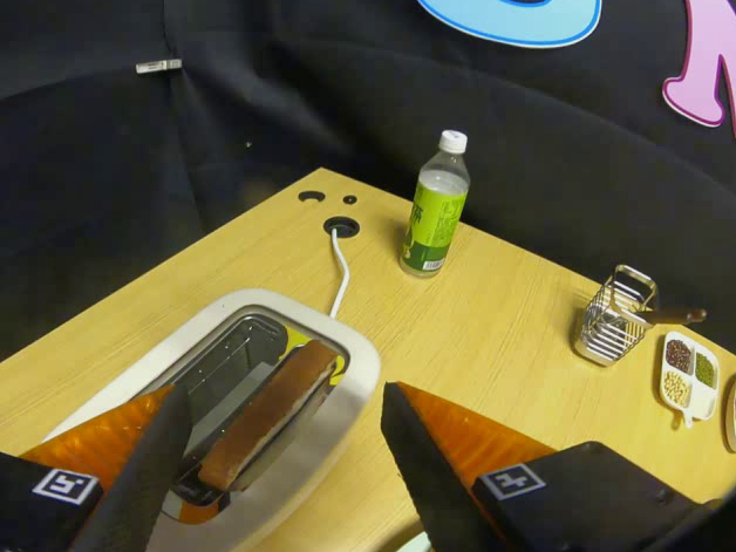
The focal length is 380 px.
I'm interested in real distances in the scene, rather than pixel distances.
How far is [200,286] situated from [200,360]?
0.898 ft

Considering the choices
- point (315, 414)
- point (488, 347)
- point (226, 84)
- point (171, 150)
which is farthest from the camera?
point (171, 150)

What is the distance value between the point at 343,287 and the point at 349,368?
0.243 meters

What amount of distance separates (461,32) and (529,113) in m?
0.172

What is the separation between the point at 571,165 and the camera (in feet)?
1.702

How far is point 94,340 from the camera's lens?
0.357m

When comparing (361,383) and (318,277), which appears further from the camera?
(318,277)

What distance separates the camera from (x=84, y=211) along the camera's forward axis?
0.579m

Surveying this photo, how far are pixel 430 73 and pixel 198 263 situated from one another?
1.600ft

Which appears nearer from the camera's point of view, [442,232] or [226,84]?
[442,232]

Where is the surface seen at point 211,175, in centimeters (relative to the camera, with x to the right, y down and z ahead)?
(-34.5, -25.9, 78.1)

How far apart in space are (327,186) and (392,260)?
234 mm

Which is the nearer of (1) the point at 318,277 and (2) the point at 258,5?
(1) the point at 318,277

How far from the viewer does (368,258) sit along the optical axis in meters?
0.539

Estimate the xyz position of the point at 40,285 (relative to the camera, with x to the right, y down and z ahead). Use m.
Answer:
(-0.617, 0.038, 0.541)

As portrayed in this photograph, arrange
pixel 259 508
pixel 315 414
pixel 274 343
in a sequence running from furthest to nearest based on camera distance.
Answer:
pixel 274 343
pixel 315 414
pixel 259 508

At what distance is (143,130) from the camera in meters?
0.621

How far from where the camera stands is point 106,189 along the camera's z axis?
0.603m

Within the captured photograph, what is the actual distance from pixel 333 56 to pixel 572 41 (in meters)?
0.411

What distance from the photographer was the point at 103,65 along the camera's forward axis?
0.470 meters

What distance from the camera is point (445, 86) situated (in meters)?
0.531

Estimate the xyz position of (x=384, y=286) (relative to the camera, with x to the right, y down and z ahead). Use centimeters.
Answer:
(2.3, 1.6, 49.9)

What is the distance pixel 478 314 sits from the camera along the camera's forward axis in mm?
481
